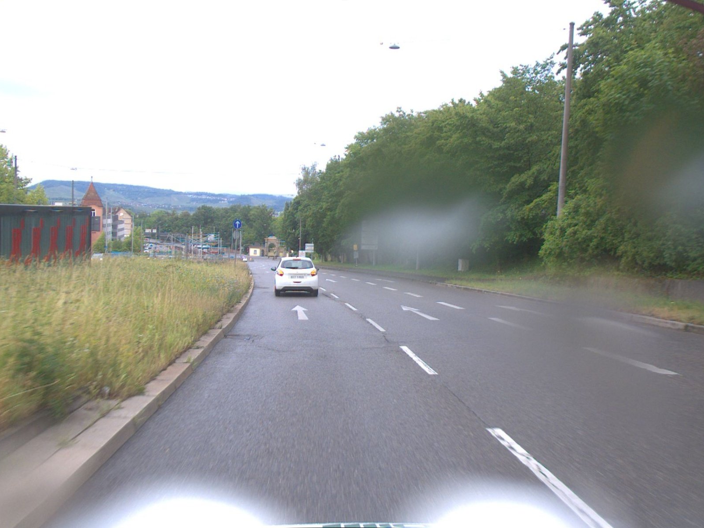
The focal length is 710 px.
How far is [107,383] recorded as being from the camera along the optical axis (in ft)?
22.8

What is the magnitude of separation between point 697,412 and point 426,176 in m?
44.5

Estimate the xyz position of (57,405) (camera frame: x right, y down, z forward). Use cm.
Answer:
(-238, 109, 573)

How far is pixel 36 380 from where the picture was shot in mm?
5551

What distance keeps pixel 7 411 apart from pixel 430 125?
4960cm

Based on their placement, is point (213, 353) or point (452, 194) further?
point (452, 194)

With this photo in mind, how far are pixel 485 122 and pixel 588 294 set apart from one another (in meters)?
21.6

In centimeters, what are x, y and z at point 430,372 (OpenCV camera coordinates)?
(107, 142, 976)

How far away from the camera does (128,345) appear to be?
343 inches

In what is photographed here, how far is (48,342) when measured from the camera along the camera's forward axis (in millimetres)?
6237

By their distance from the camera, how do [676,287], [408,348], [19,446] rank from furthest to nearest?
[676,287], [408,348], [19,446]

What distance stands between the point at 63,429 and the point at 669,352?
32.7ft

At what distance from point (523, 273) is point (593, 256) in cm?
1514

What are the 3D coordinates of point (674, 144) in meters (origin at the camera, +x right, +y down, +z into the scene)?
(9.65, -3.40, 21.35)

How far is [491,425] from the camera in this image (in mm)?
6801

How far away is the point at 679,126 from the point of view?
864 inches

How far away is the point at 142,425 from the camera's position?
20.5ft

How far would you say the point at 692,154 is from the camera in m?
20.9

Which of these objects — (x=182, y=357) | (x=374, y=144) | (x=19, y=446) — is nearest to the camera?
(x=19, y=446)

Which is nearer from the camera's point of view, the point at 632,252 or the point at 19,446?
the point at 19,446

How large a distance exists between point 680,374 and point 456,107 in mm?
38433

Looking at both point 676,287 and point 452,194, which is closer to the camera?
point 676,287

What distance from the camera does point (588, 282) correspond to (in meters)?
25.7
